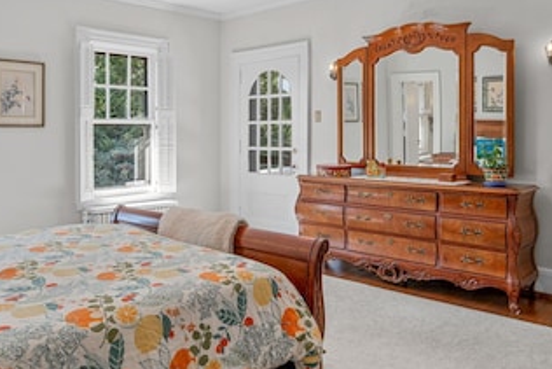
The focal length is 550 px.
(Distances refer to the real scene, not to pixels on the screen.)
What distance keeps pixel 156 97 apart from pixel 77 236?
2955 millimetres

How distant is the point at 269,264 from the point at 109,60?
345 cm

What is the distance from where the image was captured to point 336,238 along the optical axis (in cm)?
486

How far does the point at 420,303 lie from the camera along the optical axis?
13.7 ft

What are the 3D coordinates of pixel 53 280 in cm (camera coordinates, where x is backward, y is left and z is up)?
(-219, 91, -38)

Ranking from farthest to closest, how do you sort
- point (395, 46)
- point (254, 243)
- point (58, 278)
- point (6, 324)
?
point (395, 46)
point (254, 243)
point (58, 278)
point (6, 324)

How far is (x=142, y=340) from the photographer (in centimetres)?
187

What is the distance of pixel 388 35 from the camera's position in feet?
15.8

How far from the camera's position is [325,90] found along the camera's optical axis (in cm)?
547

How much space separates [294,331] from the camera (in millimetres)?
2429

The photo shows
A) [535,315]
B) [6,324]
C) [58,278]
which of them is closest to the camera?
[6,324]

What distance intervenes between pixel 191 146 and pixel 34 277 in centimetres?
393

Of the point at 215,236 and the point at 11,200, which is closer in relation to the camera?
the point at 215,236

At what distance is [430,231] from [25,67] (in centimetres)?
363

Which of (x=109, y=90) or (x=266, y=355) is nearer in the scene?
(x=266, y=355)

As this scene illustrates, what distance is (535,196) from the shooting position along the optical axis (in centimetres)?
436

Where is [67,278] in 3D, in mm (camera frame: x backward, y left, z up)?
(-2217, 858, -381)

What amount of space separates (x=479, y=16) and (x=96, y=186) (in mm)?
3762

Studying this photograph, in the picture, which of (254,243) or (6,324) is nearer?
(6,324)

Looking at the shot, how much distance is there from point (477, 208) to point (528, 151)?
678mm

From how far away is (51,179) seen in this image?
4849 millimetres

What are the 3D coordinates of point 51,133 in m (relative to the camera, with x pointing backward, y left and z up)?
(-4.81, 2.06, 0.47)

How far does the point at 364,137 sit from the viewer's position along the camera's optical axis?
5.11 metres
